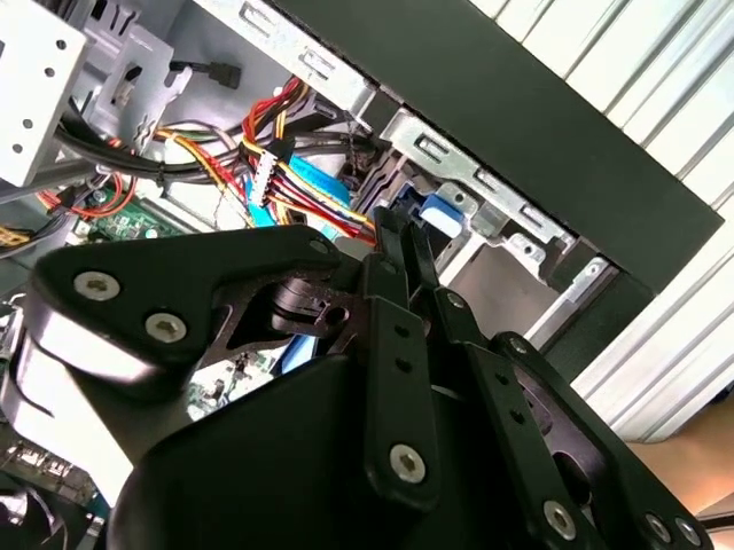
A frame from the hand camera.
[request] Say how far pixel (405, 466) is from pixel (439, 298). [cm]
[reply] 7 centimeters
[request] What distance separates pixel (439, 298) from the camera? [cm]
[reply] 13 centimeters
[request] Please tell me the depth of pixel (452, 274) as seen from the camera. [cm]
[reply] 19 centimeters
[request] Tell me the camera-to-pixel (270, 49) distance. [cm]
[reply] 14 centimeters
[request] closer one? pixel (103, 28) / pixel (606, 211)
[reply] pixel (606, 211)
